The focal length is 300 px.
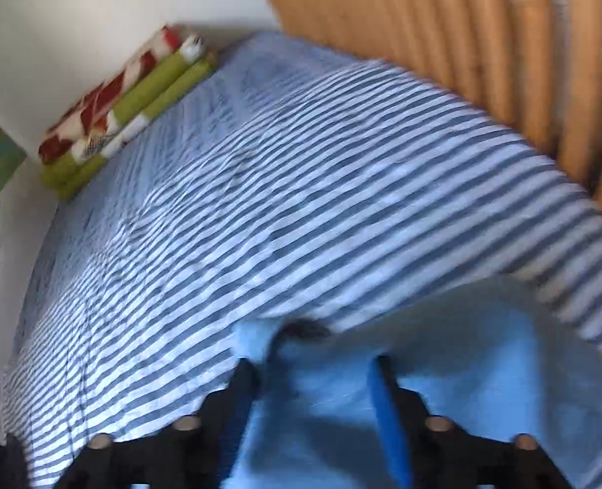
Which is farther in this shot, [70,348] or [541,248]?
[70,348]

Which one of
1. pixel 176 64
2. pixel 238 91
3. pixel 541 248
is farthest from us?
pixel 176 64

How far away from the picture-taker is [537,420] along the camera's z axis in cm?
9.7

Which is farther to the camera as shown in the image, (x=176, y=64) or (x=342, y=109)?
(x=176, y=64)

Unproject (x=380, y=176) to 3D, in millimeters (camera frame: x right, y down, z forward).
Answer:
(72, -64, 270)

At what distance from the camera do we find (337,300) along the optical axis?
0.219 metres

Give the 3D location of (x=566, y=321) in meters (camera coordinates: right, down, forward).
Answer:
(0.170, 0.043, 0.134)

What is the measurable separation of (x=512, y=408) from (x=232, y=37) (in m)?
1.569

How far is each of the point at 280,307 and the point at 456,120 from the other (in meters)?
0.259

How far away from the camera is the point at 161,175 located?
0.529 m

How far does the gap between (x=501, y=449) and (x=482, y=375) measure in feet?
0.269

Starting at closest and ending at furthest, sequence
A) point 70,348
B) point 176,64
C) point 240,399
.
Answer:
point 240,399 → point 70,348 → point 176,64

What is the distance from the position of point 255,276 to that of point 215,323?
55 millimetres

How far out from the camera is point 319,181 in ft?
0.985

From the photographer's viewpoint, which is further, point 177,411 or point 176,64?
point 176,64

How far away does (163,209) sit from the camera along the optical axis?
16.83 inches

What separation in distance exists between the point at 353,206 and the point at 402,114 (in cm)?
14.3

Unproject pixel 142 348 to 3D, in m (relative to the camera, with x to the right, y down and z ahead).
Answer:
(-0.170, 0.105, 0.278)

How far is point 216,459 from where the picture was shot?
0.188 ft

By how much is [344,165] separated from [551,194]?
7.85 inches

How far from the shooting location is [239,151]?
0.413 m

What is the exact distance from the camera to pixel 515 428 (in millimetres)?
103

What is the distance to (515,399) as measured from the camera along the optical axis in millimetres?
109
